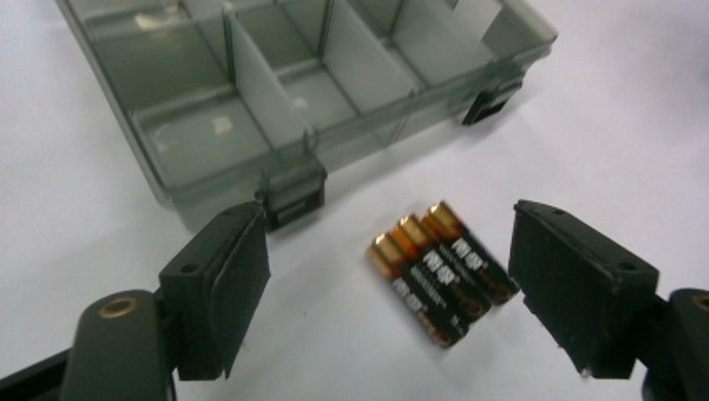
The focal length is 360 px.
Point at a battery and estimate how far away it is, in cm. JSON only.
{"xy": [442, 221], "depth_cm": 15.7}
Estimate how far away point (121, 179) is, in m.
0.14
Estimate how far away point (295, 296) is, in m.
0.14
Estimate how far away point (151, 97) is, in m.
0.15
